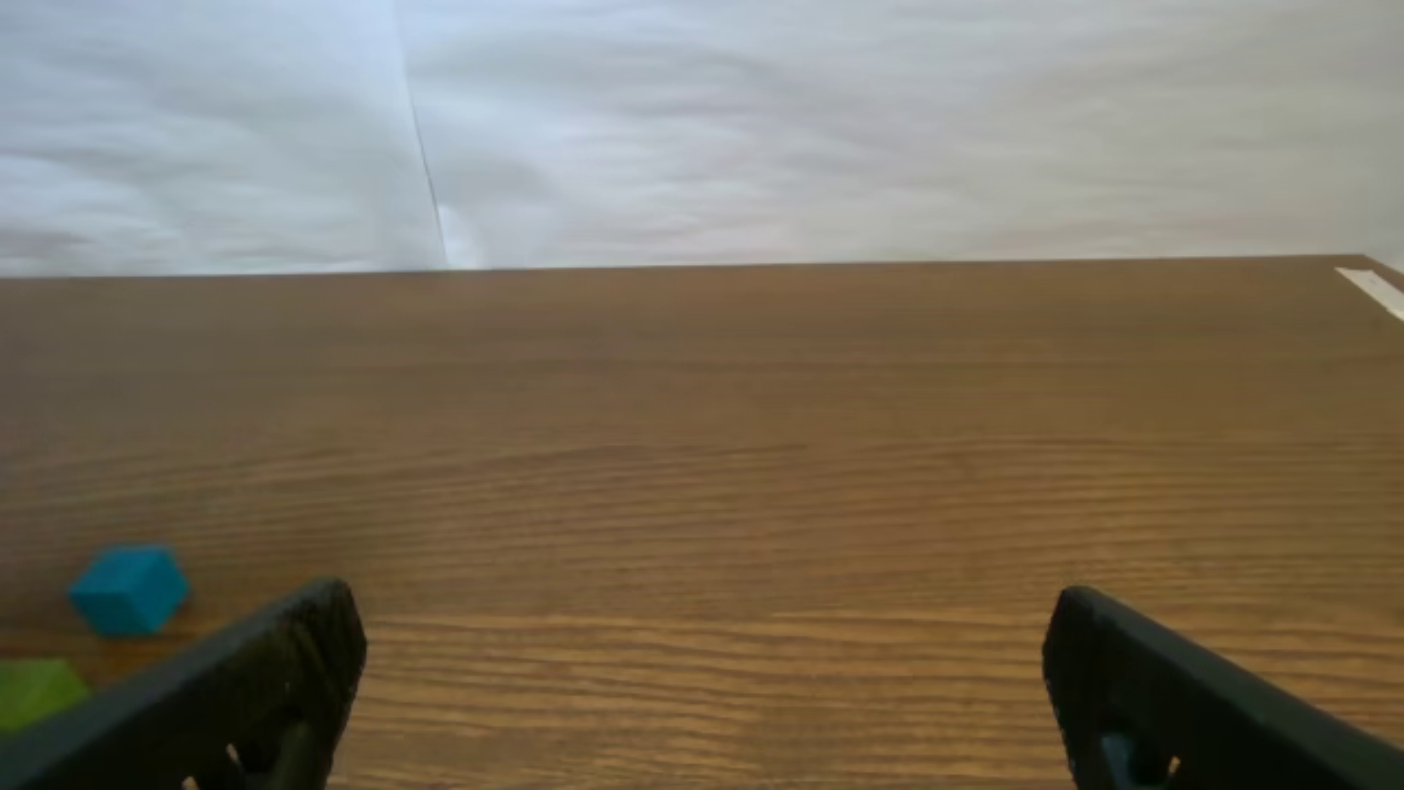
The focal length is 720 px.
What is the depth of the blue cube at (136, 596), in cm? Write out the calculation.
Actual span ≈ 4.3 cm
Edges: (97, 556), (165, 625)
Span in pixels = √((165 - 97)² + (625 - 556)²) = 97 px
Depth = focal length × actual span / span in pixels = 720 × 4.3 / 97 = 31.9 cm
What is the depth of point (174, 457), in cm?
41.9
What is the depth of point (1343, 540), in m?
0.332
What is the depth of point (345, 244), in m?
0.628
